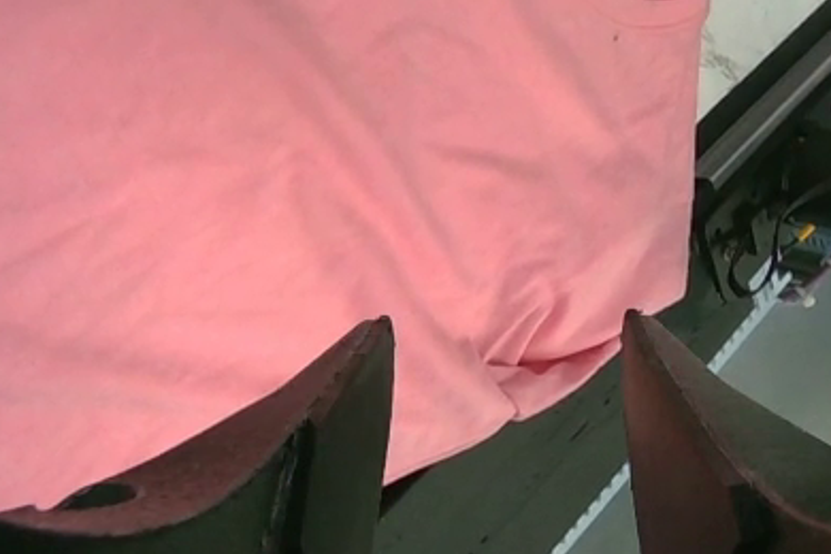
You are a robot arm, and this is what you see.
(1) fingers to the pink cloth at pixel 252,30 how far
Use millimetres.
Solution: About 191mm.
